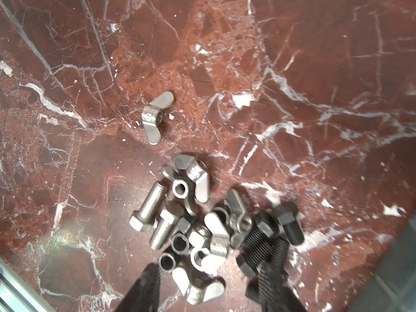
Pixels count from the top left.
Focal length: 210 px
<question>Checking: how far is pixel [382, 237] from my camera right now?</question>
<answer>Depth: 18 cm.</answer>
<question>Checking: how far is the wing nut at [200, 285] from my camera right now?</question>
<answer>Depth: 22 cm.</answer>
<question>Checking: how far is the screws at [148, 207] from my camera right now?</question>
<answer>Depth: 22 cm.</answer>
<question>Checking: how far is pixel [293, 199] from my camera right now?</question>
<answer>Depth: 20 cm.</answer>
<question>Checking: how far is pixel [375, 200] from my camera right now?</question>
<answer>Depth: 18 cm.</answer>
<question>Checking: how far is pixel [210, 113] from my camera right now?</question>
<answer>Depth: 22 cm.</answer>
